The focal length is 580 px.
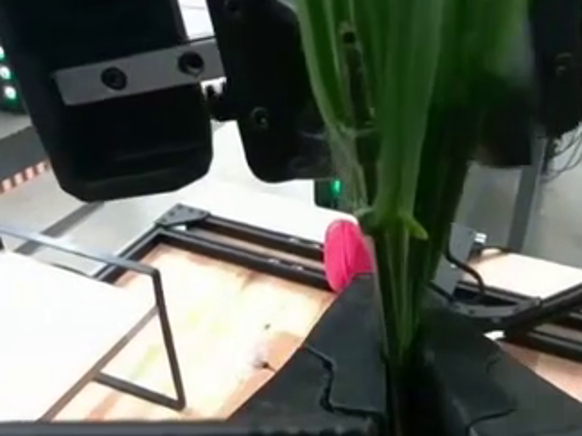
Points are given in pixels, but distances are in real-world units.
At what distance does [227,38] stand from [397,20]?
0.240 feet

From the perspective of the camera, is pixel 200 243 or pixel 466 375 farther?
pixel 200 243

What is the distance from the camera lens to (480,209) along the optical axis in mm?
2295

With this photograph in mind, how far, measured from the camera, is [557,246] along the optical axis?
223.6 cm

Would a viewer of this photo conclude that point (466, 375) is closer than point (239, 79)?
Yes

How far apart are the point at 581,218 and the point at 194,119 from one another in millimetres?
2572

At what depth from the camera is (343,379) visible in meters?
0.066

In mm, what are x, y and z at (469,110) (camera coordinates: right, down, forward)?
(24, -14, 75)

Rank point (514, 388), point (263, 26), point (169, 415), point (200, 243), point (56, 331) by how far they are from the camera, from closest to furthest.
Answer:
point (514, 388) → point (263, 26) → point (56, 331) → point (169, 415) → point (200, 243)

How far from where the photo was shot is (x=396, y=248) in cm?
7.9

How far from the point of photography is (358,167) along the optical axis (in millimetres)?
79

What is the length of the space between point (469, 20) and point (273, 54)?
70 mm

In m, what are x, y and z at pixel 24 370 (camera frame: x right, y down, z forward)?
(-0.208, 0.120, 0.476)

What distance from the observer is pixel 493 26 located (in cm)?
7.1

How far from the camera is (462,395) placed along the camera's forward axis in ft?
0.214

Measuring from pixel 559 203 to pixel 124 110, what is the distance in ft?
8.636

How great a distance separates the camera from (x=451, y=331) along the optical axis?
0.264ft

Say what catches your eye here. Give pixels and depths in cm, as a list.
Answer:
- bundled green stems (397, 348): 8.2 cm
